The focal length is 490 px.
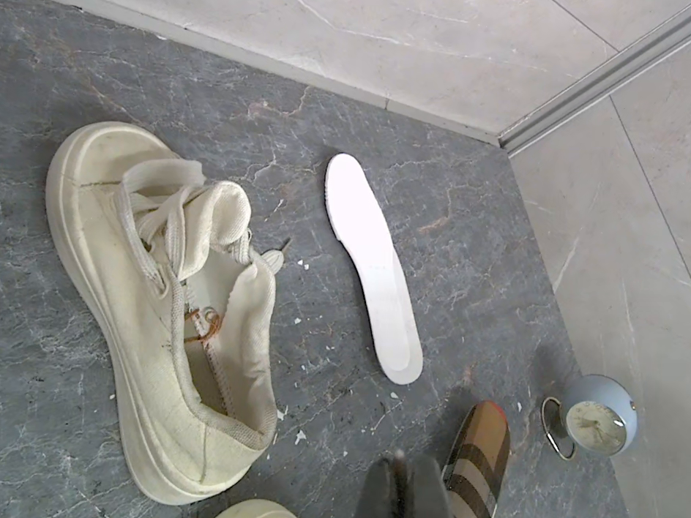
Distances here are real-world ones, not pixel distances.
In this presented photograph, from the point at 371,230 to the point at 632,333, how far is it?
0.475m

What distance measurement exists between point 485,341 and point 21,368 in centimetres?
46.6

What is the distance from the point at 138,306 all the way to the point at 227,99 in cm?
25.0

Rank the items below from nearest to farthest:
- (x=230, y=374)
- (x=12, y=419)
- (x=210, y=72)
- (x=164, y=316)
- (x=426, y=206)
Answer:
(x=164, y=316)
(x=12, y=419)
(x=230, y=374)
(x=210, y=72)
(x=426, y=206)

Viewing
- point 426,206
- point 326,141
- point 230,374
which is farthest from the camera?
point 426,206

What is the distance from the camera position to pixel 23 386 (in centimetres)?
32.5

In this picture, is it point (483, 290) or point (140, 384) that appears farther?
point (483, 290)

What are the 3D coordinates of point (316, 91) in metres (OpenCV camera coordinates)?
(-0.031, -0.187, 0.577)

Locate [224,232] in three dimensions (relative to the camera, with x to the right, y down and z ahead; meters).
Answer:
(-0.074, -0.017, 0.320)

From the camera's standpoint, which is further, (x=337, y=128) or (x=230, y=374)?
(x=337, y=128)

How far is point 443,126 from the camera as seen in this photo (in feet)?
2.434

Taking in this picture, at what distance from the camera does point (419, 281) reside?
572mm

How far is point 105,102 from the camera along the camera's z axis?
415 millimetres

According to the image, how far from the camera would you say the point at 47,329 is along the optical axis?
341mm

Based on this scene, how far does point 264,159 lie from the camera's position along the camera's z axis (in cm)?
49.4

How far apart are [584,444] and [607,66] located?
0.537 m

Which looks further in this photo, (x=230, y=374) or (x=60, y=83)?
(x=60, y=83)

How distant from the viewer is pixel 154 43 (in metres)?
0.462

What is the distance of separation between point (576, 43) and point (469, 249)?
12.95 inches

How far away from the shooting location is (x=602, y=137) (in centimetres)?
76.0

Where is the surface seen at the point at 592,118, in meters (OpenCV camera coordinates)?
(0.419, -0.224, 0.771)

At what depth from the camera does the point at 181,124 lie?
1.476 feet

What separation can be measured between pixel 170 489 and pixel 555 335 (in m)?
0.574
